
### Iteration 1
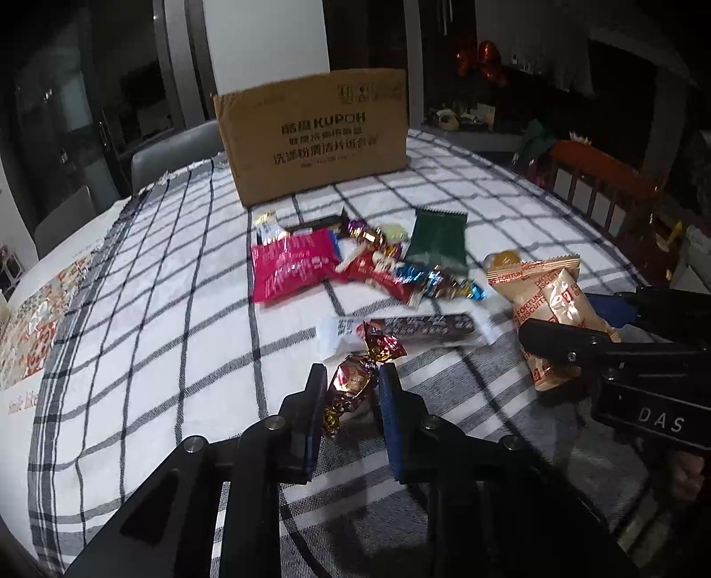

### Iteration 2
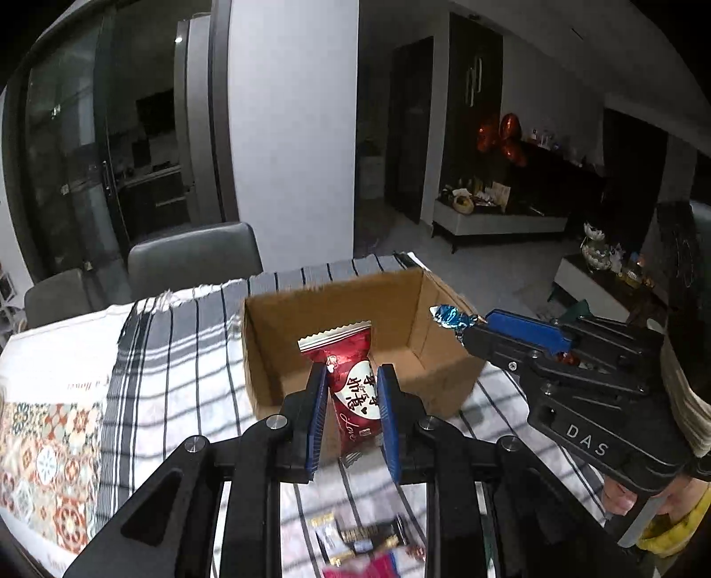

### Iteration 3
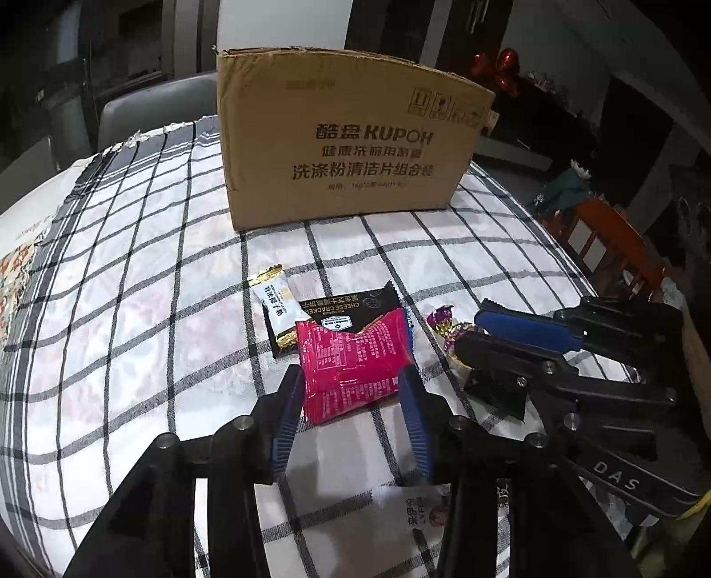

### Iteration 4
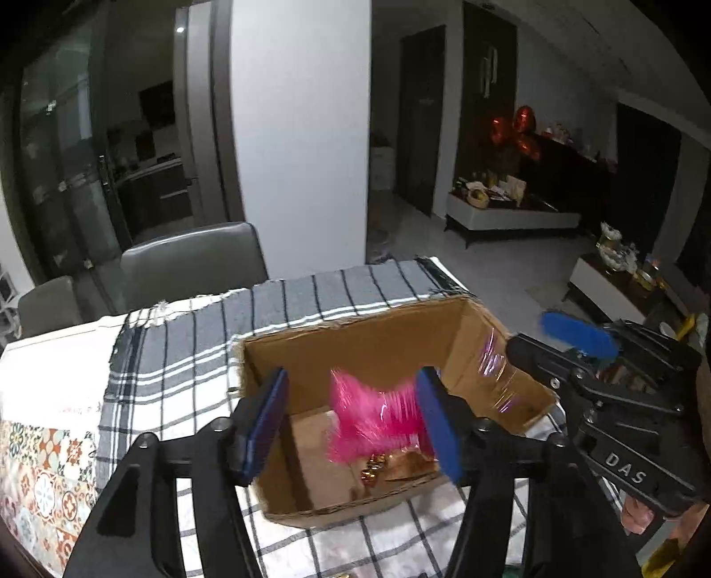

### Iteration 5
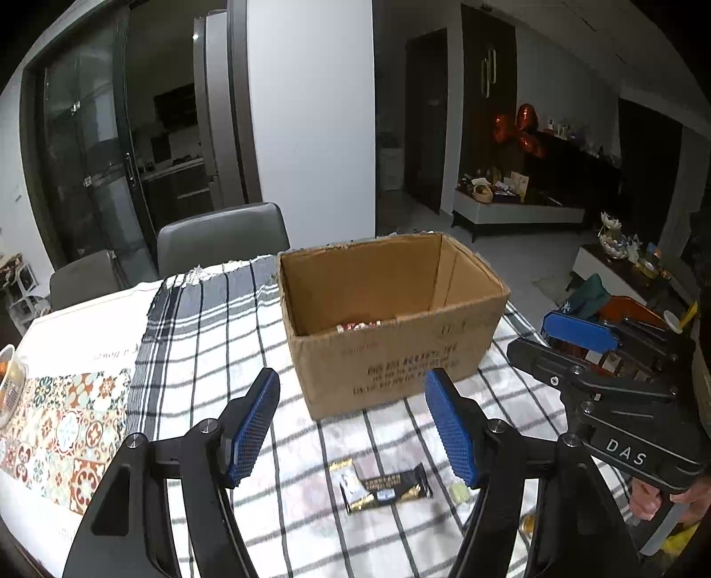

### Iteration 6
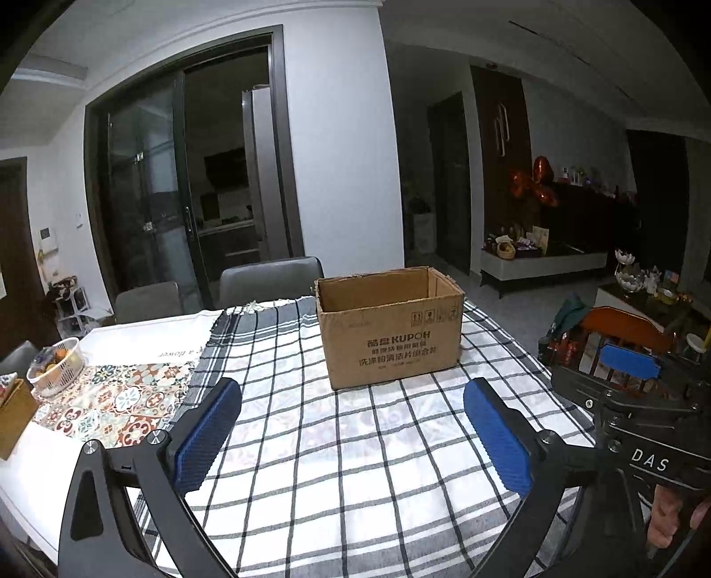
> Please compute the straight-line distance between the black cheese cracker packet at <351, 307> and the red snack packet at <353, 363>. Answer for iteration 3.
Approx. 4.9 centimetres.
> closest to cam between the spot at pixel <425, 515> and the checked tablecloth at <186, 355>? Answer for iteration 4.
The spot at pixel <425, 515>.
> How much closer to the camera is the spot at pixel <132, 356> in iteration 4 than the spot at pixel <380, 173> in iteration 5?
282.9 centimetres.
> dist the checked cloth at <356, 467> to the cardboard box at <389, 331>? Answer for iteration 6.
Approx. 20.4 centimetres.
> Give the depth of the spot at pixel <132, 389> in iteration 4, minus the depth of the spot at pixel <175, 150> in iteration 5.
-223.7 centimetres.
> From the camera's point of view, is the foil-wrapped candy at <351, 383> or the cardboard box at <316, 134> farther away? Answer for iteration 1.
The cardboard box.
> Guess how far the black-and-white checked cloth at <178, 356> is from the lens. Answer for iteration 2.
Approx. 39.9 centimetres.
